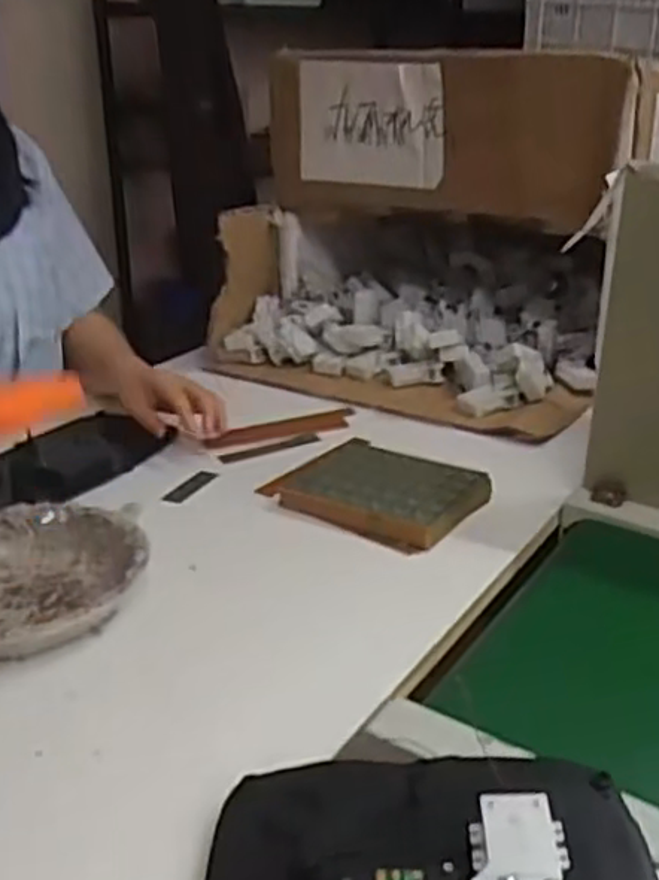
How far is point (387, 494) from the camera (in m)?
0.87
